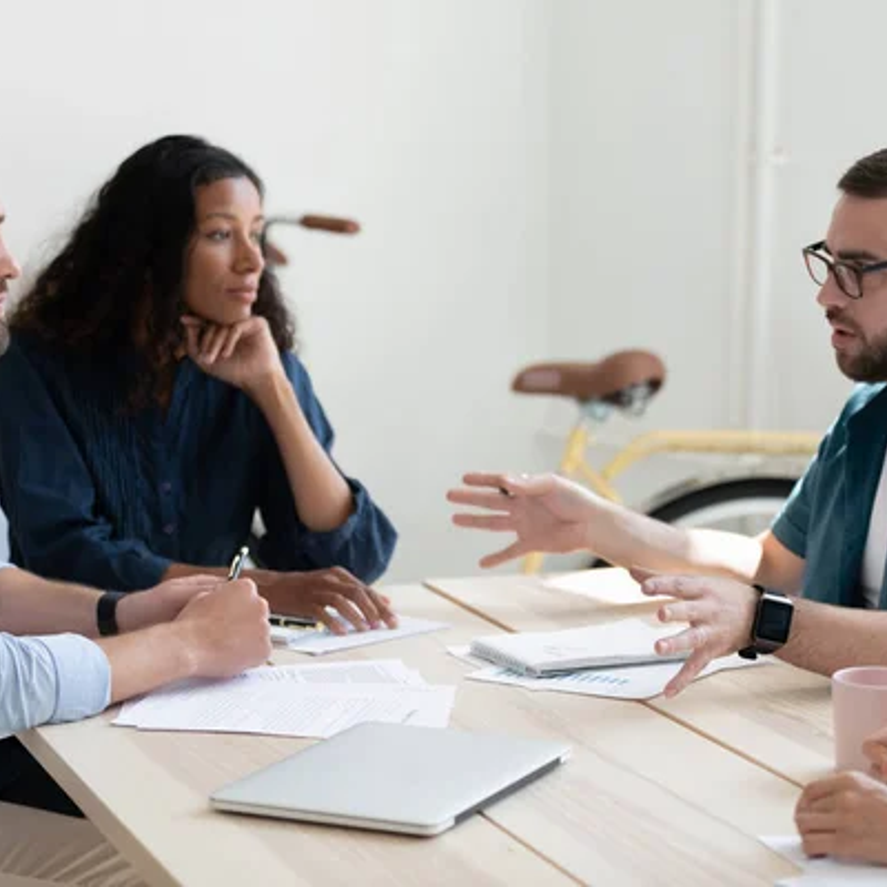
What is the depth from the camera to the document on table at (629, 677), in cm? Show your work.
Edge pixels: (447, 651), (768, 663)
Real size parallel to the image plane ≈ 36.1 cm
Apparent size = √((768 - 447)² + (663 - 651)²) = 321 px
Focal length ≈ 1590 px
Depth = focal length · real size / apparent size = 1590 · 36.1 / 321 = 178.8 cm
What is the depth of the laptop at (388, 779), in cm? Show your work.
Edge pixels: (211, 804), (566, 748)
Real size parallel to the image plane ≈ 31.5 cm
Apparent size = √((566 - 211)² + (804 - 748)²) = 359 px
Depth = focal length · real size / apparent size = 1590 · 31.5 / 359 = 139.5 cm
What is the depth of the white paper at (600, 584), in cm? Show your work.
Edge pixels: (543, 582), (657, 597)
Real size parallel to the image plane ≈ 16.7 cm
Apparent size = √((657 - 543)² + (597 - 582)²) = 115 px
Depth = focal length · real size / apparent size = 1590 · 16.7 / 115 = 230.9 cm
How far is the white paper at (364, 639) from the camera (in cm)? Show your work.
Edge pixels: (287, 648), (442, 622)
Real size parallel to the image plane ≈ 19.7 cm
Apparent size = √((442 - 287)² + (648 - 622)²) = 157 px
Depth = focal length · real size / apparent size = 1590 · 19.7 / 157 = 199.5 cm
